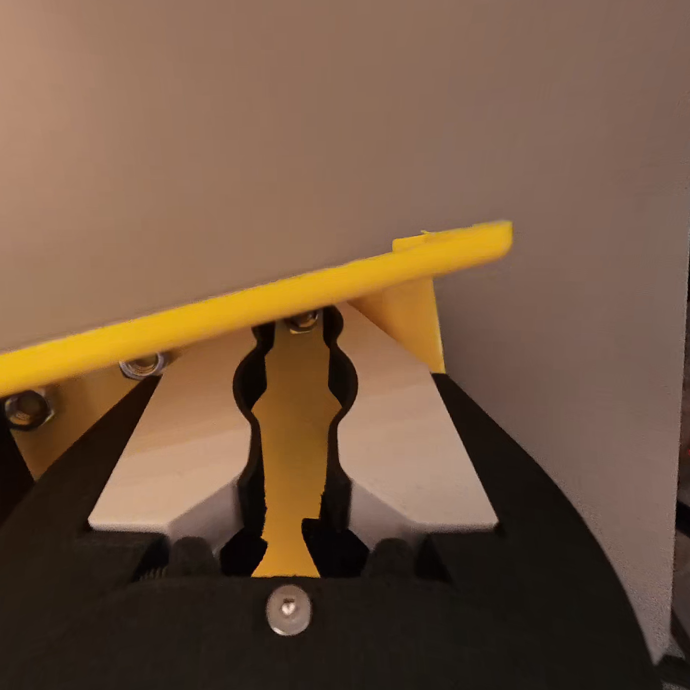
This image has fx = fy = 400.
Q: What is the depth value of the spot at pixel <599, 230>? Answer in a sentence.
A: I'd say 19.6 cm.
Q: Depth to the spot at pixel <466, 198>, please. Tell me briefly.
A: Close to 17.1 cm.
Q: Say the depth of the spot at pixel <619, 244>. Tell me briefly.
A: Maybe 20.2 cm.
Q: Which lies at a shorter distance from the camera: the spot at pixel <403, 589> or the spot at pixel <626, 278>? Answer in a sentence.
A: The spot at pixel <403, 589> is in front.
Q: Tell me the distance from the camera to the spot at pixel <500, 234>. Tell me briefly.
A: About 7.1 cm.
